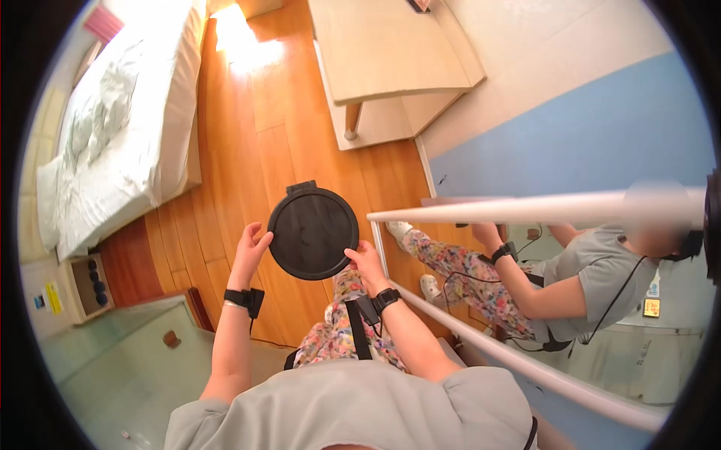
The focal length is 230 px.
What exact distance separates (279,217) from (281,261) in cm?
10.6

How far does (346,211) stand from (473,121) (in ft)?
1.686

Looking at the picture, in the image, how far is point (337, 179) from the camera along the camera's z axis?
3.633 ft

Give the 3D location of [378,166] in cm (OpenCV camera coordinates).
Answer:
(4.1, -30.7, 115.1)

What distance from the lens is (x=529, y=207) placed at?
61.8cm

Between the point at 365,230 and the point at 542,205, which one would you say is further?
the point at 365,230

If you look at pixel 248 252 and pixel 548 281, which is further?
pixel 548 281

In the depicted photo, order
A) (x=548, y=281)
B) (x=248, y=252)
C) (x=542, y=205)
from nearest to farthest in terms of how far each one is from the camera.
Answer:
(x=248, y=252)
(x=548, y=281)
(x=542, y=205)

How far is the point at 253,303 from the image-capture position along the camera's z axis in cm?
43.3

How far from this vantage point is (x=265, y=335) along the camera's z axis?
108.6cm

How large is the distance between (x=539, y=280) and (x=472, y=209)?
35.3 centimetres

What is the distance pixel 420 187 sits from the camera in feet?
3.890

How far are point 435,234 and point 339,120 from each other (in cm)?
79.2

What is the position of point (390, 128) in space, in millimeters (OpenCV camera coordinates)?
(98, -470, 1036)

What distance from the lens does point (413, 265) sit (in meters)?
1.264

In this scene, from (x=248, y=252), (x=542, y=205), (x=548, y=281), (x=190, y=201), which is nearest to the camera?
(x=248, y=252)

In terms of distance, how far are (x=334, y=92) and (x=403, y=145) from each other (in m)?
0.695

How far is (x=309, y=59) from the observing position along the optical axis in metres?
1.016

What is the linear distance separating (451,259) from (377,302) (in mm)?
472

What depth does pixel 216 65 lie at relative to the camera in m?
0.919

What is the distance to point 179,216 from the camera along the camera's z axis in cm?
99.7

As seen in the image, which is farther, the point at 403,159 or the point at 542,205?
the point at 403,159

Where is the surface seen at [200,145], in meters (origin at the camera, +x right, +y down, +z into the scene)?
(-0.957, -0.459, 0.987)
